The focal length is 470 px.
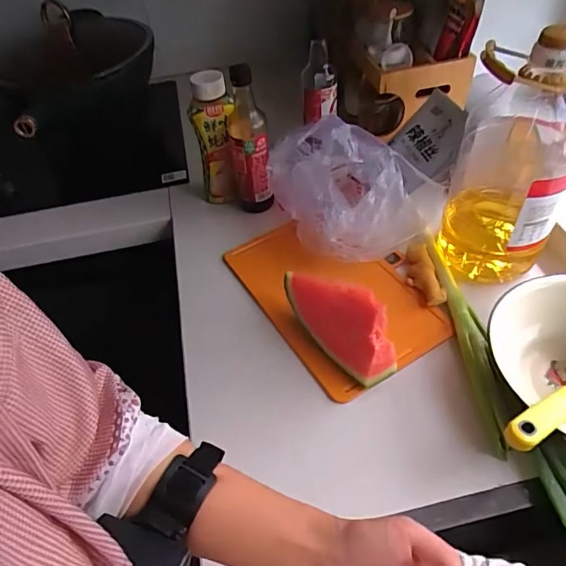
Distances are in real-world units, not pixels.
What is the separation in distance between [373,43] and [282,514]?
853 millimetres

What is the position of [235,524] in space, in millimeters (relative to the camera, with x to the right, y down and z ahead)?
(-34, 174, 340)

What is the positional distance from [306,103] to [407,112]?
7.73 inches

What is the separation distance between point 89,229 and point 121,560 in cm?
66.7

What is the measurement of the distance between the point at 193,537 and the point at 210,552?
1.9 cm

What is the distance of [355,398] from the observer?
591 mm

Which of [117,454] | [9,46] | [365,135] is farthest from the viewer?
[9,46]

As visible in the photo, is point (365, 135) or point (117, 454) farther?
point (365, 135)

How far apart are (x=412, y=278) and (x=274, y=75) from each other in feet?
2.187

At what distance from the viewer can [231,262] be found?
767 millimetres

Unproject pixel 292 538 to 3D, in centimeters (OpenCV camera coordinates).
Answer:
(0.7, 18.4, 33.9)

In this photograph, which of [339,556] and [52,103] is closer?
[339,556]

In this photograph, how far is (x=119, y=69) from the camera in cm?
91.5

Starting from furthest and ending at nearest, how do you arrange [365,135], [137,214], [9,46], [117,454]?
1. [9,46]
2. [137,214]
3. [365,135]
4. [117,454]

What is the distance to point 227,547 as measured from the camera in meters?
0.339

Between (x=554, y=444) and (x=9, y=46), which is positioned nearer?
(x=554, y=444)

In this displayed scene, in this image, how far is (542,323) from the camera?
61.5 cm

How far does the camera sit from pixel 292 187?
0.743 m

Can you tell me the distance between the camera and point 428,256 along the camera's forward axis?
699mm

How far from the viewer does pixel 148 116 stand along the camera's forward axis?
3.522ft

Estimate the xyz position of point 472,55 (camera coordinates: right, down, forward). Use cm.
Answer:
(32.9, -39.4, 81.6)

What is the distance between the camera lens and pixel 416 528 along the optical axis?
0.330 metres

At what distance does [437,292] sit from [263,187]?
12.73 inches
